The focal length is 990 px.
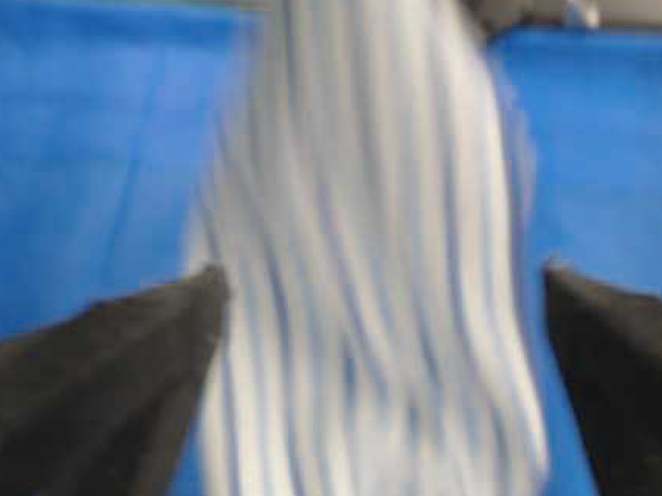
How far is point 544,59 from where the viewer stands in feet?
2.62

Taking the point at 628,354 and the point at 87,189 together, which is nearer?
the point at 628,354

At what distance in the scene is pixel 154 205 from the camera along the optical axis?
69.7 centimetres

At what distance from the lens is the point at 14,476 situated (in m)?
0.10

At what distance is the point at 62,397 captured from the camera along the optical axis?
0.10m

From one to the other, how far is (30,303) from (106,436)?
550 mm

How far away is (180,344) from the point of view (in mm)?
142

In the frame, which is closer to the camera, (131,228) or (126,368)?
(126,368)

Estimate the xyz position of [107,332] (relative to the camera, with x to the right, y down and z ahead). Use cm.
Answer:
(-2.8, 1.1, 12.5)

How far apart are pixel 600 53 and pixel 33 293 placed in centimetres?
48.1

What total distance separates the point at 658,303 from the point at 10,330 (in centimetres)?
55.5

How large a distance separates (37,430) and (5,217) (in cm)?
62.0

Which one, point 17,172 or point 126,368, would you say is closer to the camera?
point 126,368

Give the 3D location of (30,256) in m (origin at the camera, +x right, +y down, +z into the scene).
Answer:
(-0.201, 0.006, 0.666)

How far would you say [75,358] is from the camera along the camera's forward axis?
11.5 cm

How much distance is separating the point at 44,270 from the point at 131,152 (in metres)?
0.12

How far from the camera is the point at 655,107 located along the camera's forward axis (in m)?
0.77

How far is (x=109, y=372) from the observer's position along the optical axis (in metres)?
0.12

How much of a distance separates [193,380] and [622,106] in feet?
2.23

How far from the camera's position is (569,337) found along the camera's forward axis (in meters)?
0.15

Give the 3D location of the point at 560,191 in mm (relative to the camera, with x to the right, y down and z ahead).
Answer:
(166, -41, 710)
